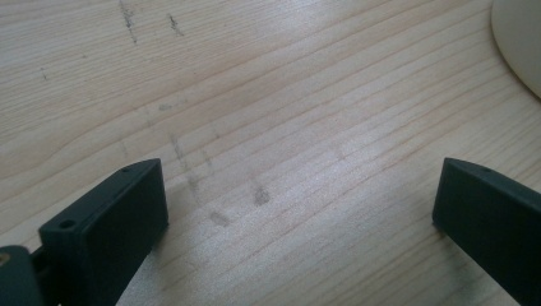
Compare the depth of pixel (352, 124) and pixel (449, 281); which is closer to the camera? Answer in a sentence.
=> Pixel (449, 281) is nearer the lens.
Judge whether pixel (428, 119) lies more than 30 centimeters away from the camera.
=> No
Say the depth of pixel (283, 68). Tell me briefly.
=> About 13.1 centimeters.
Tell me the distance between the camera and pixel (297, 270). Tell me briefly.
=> Looks like 9.5 centimeters.
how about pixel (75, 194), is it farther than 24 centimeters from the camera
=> No
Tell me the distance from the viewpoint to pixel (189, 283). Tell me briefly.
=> 9.3 centimeters.
